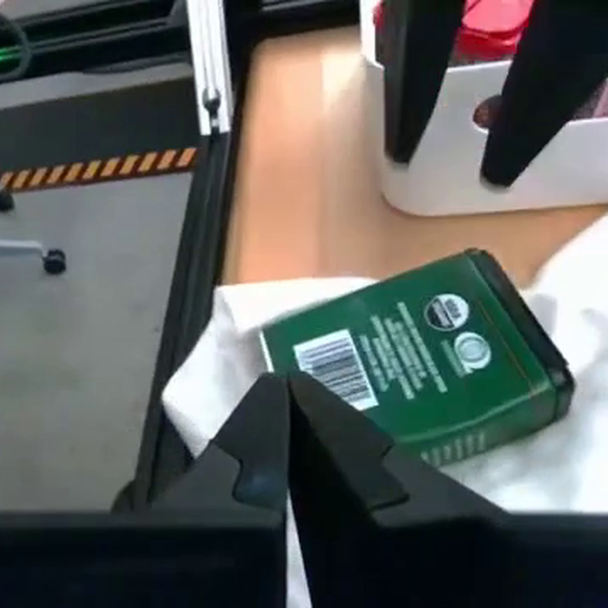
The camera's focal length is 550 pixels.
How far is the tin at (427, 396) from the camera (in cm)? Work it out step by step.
Physical size ≈ 6.2 cm
Edges: (384, 280), (453, 463)
Apparent size = √((453 - 384)² + (463 - 280)²) = 196 px
Distance = focal length × physical size / apparent size = 550 × 6.2 / 196 = 17.4 cm
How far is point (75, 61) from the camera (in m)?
0.441
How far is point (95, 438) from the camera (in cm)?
116.7
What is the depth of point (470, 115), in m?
0.214
